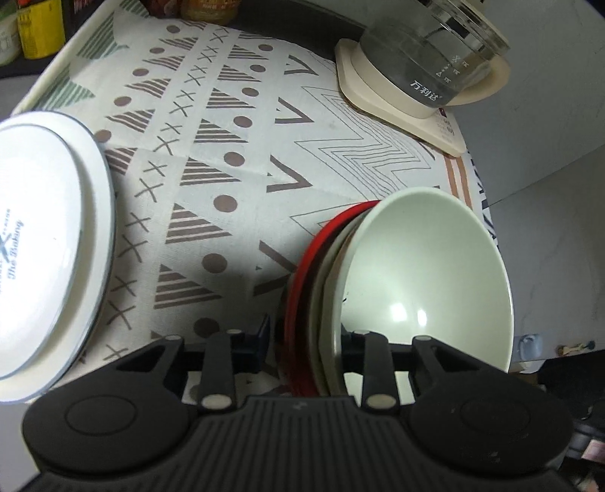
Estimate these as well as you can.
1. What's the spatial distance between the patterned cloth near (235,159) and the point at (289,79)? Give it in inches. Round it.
6
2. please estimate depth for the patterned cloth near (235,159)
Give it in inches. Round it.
9
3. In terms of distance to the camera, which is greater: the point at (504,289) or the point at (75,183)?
point at (504,289)
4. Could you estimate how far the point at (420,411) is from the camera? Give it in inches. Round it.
2
